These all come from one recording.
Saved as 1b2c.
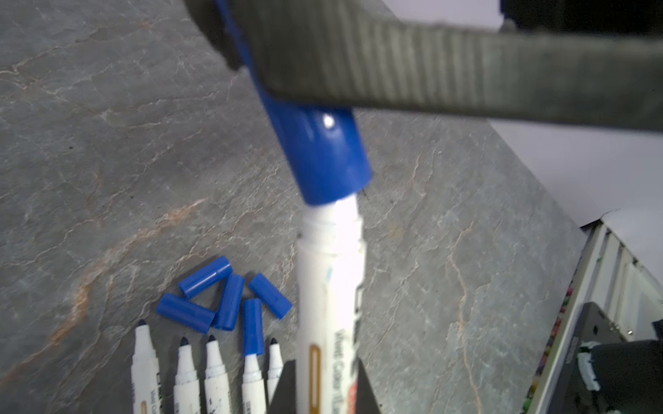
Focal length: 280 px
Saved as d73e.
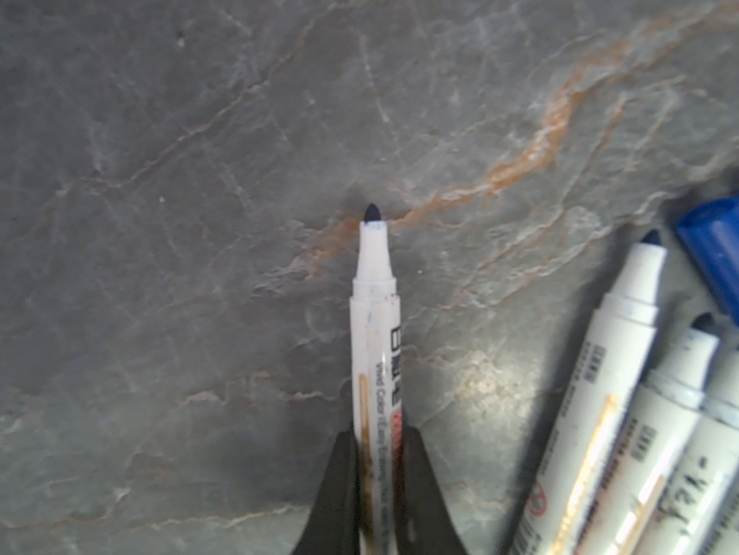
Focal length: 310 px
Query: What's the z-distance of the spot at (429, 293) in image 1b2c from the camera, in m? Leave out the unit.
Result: 0.279
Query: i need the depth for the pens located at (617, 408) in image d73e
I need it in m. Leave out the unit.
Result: 0.085
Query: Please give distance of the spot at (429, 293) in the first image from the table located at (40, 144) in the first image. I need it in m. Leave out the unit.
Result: 0.338
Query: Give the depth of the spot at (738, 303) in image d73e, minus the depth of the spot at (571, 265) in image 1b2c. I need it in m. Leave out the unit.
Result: -0.333
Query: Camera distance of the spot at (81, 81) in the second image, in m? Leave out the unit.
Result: 0.085
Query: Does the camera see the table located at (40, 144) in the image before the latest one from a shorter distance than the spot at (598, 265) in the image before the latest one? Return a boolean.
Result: true
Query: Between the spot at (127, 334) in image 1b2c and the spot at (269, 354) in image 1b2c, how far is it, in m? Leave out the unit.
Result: 0.088
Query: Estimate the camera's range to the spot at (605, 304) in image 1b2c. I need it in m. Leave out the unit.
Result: 0.408
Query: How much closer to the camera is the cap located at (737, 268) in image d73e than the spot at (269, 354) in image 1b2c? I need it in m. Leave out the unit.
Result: 0.106
